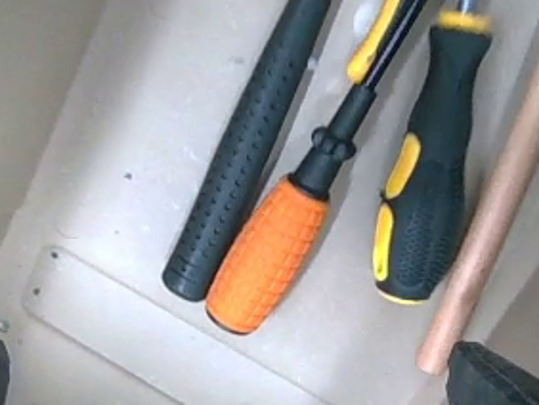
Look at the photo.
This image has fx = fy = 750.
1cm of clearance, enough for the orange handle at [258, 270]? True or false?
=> false
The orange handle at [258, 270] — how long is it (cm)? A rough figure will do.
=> 6cm
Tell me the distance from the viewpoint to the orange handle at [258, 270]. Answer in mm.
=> 280mm
